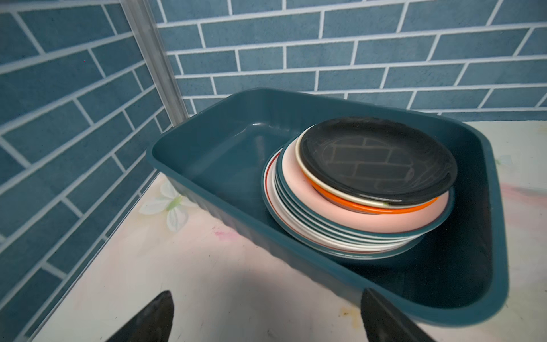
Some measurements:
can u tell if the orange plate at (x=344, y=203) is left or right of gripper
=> right
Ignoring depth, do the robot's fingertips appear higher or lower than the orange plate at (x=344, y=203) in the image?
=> Lower
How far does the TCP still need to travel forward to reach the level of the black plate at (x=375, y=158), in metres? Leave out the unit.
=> 0.143
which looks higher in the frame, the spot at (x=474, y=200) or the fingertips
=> The spot at (x=474, y=200)
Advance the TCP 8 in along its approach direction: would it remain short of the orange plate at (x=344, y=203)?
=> Nope
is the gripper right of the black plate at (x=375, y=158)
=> Nope
